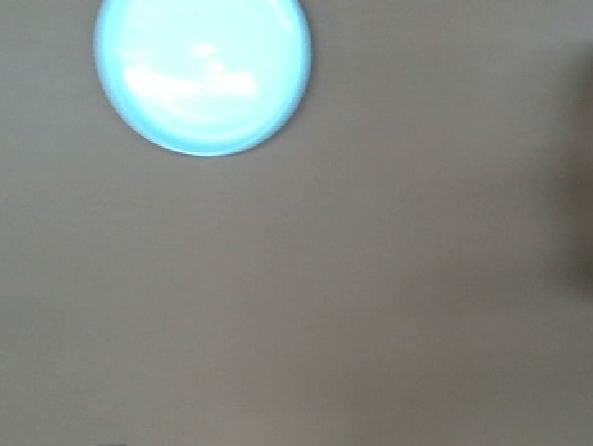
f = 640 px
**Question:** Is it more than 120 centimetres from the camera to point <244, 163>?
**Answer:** Nope

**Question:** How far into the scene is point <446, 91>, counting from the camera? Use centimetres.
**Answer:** That's 59.0 centimetres.

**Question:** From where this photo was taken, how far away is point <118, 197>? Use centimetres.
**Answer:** 62.9 centimetres from the camera.

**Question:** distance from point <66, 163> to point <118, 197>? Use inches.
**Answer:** 2.3 inches

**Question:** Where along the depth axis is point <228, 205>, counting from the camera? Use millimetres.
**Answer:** I'd estimate 622 millimetres.

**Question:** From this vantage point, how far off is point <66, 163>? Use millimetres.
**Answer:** Depth: 627 millimetres.

